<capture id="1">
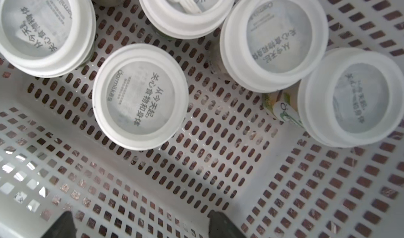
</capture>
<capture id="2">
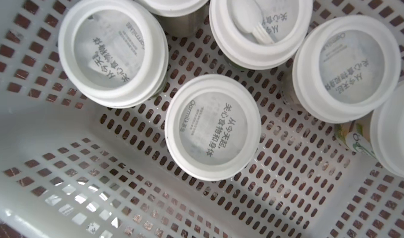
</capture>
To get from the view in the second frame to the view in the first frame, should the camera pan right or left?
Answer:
Right
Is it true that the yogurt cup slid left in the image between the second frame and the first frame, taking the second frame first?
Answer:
Yes
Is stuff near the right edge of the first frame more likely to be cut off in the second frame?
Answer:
Yes
